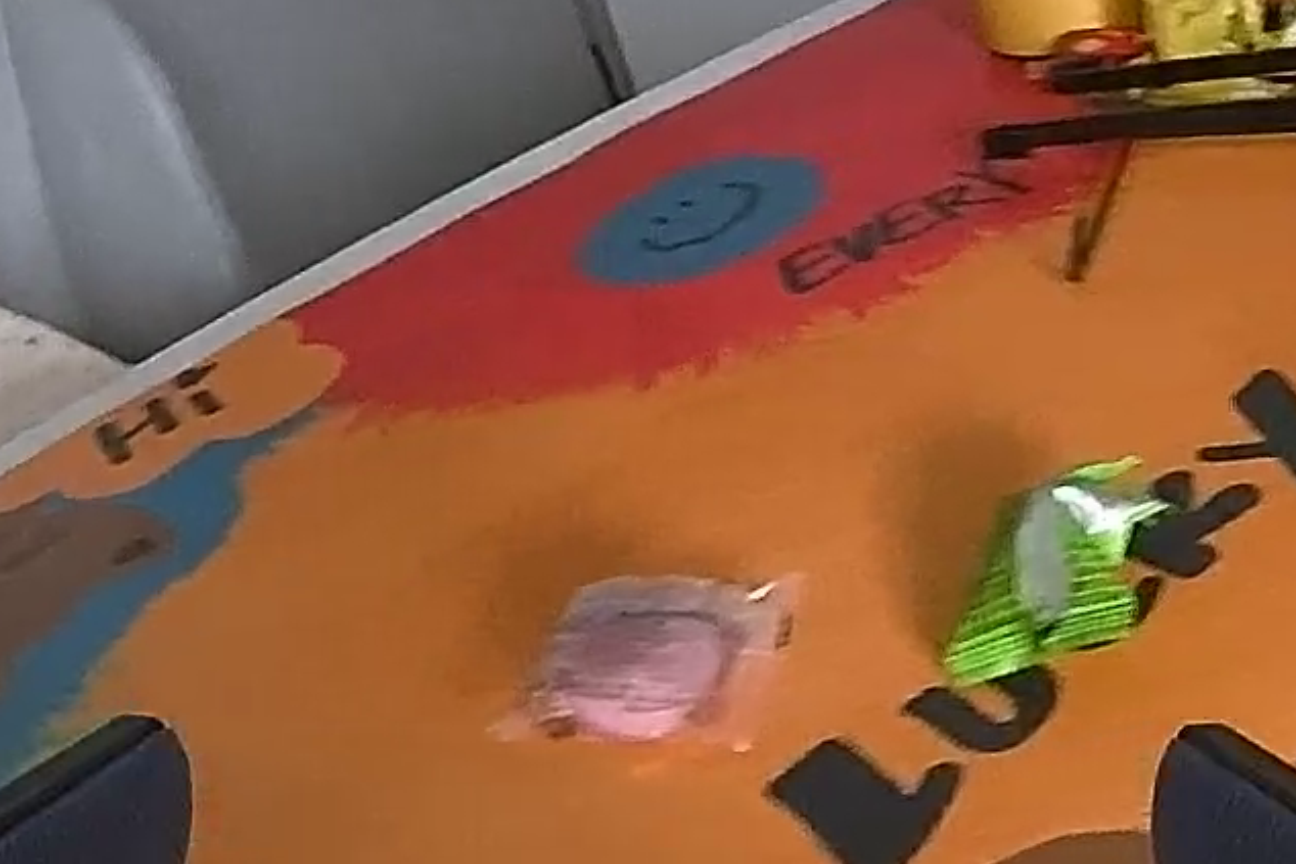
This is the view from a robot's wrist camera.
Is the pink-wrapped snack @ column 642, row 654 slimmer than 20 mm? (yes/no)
no
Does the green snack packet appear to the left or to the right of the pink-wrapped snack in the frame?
right
